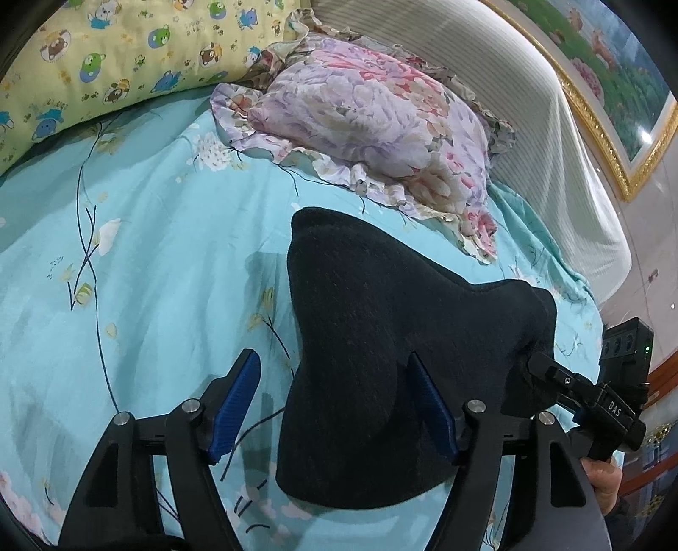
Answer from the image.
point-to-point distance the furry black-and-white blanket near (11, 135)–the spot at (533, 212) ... not in the image
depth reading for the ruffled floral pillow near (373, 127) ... 27.3cm
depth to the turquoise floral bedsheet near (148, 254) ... 13.6cm
